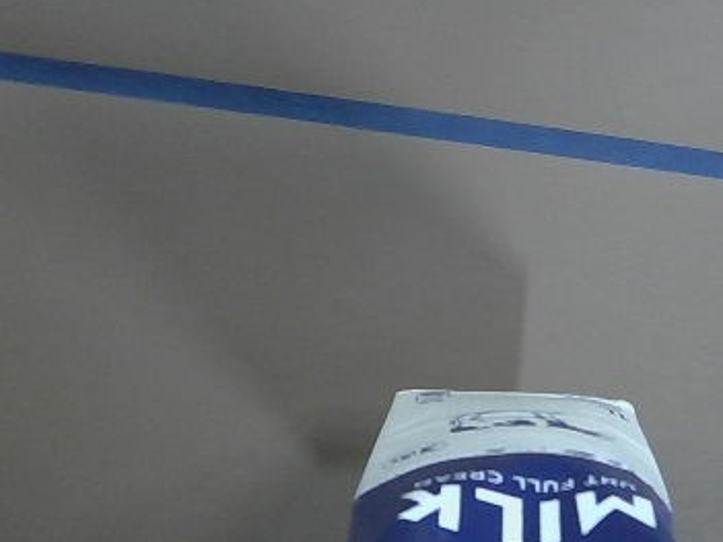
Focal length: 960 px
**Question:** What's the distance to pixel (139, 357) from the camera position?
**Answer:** 36.0 centimeters

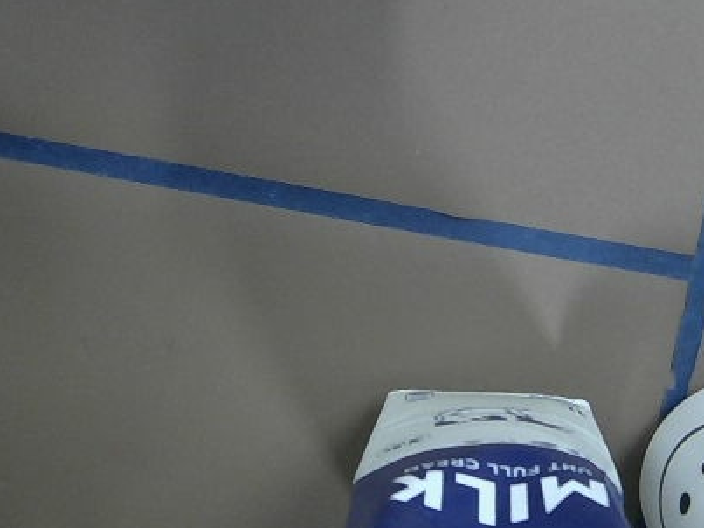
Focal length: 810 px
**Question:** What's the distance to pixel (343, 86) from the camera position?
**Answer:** 30.3 centimeters

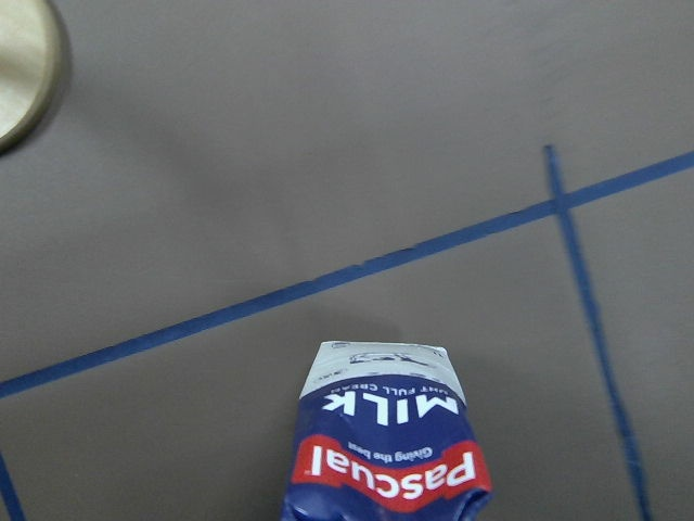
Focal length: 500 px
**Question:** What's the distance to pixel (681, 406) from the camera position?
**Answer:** 33.2 centimeters

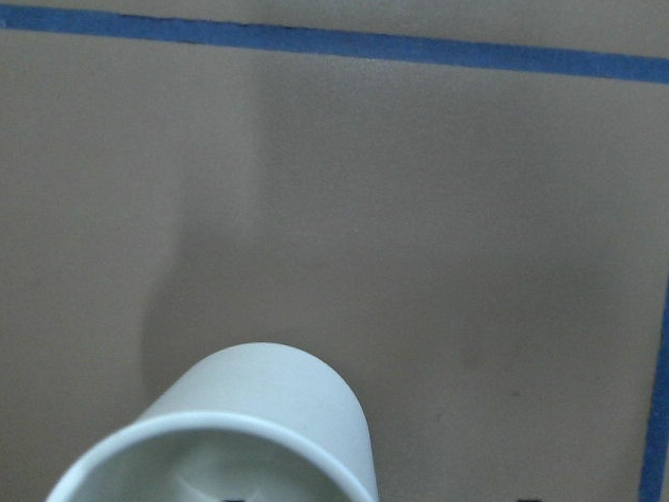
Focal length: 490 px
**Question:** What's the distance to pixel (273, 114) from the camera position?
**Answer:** 19.9 centimeters

